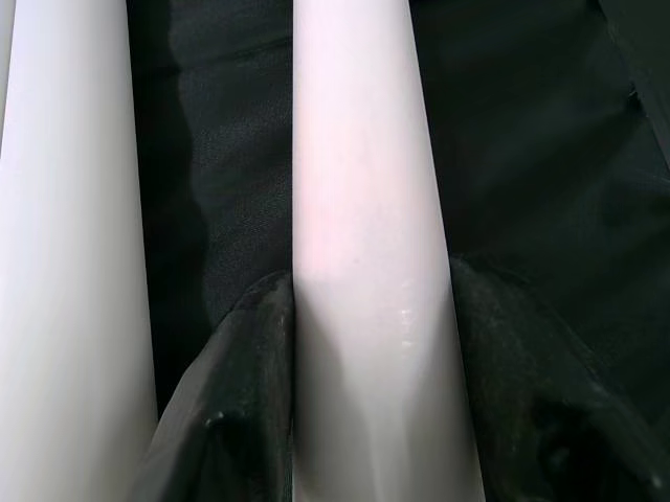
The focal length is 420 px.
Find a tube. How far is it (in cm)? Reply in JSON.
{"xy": [382, 423], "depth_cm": 7.1}
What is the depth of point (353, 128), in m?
0.090
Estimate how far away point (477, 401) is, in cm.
7.4
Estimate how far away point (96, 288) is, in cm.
8.4
